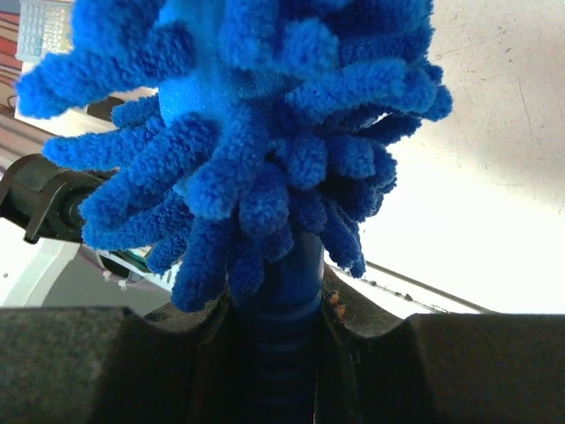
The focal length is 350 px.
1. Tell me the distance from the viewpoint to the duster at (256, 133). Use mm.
67 mm
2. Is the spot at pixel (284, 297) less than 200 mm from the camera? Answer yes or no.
yes
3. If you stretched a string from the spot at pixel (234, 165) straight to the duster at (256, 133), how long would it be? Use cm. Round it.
1 cm
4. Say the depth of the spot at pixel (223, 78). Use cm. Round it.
7 cm
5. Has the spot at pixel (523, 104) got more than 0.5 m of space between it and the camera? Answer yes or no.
no
